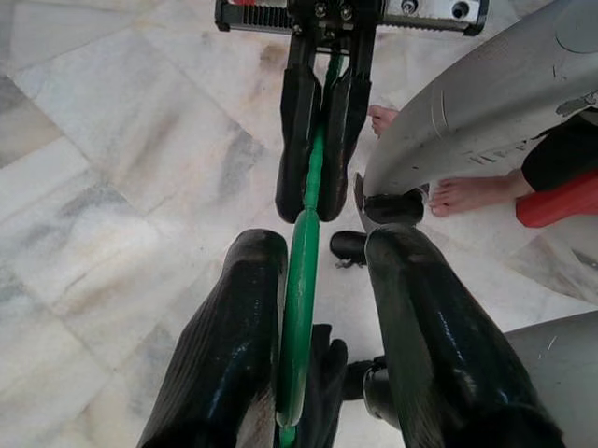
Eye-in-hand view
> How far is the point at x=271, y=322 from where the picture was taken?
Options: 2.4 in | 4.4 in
2.4 in
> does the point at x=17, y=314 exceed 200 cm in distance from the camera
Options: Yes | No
No
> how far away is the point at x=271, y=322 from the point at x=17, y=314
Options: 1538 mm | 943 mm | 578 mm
943 mm
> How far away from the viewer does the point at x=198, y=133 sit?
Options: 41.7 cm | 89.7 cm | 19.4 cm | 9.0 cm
89.7 cm
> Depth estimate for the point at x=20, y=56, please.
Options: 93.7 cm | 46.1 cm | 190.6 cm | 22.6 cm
93.7 cm
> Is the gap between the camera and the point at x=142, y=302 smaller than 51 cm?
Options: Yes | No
No
